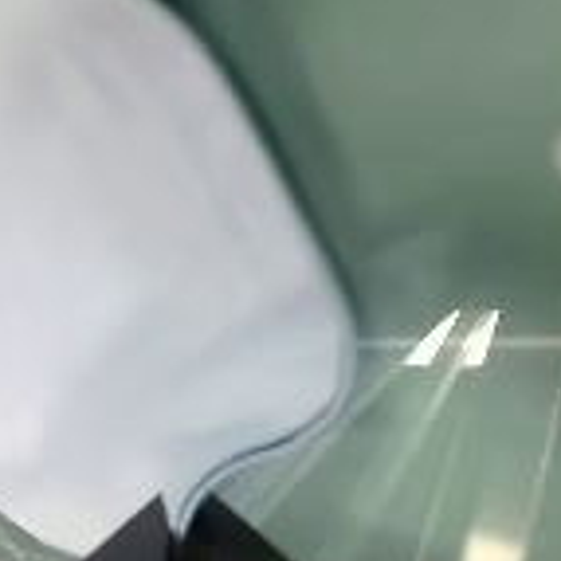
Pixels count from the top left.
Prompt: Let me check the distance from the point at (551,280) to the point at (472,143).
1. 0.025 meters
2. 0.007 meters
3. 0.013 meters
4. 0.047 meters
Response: 1. 0.025 meters

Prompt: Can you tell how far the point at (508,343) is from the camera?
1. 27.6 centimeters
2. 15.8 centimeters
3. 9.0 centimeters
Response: 2. 15.8 centimeters

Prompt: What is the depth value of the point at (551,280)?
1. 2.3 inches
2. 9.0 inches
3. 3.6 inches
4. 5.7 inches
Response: 4. 5.7 inches

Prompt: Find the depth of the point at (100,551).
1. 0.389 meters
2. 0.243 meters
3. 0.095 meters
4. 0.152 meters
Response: 4. 0.152 meters

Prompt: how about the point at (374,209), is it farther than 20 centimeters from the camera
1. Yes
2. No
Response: 2. No

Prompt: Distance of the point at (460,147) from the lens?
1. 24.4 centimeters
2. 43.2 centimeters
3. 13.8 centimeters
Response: 3. 13.8 centimeters

